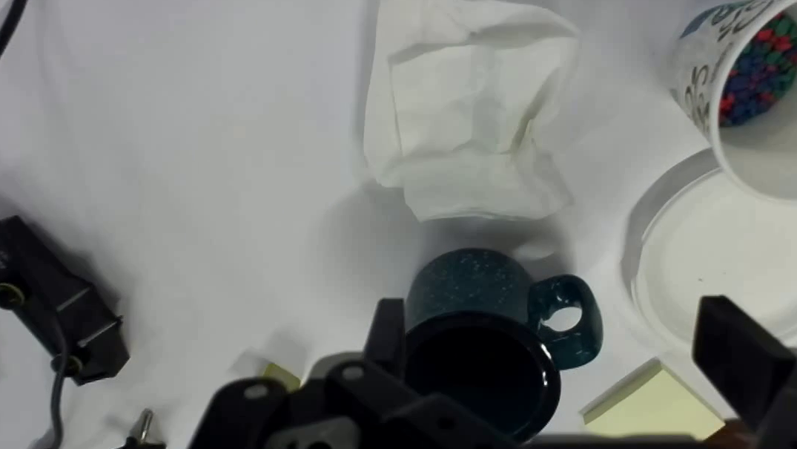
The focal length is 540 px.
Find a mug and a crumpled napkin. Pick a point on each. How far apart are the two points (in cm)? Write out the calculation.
Mug: at (468, 287), depth ≈ 31.3 cm
Crumpled napkin: at (477, 113), depth ≈ 33.0 cm
Difference across the image ≈ 10.4 cm
Depth difference = 33.0 - 31.3 = 1.7 cm
Distance = sqrt(difference across the image^2 + depth difference^2) = sqrt(10.4^2 + 1.7^2) = 10.5 cm
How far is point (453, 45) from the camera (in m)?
0.313
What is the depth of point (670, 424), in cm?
42.0
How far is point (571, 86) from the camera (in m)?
0.324
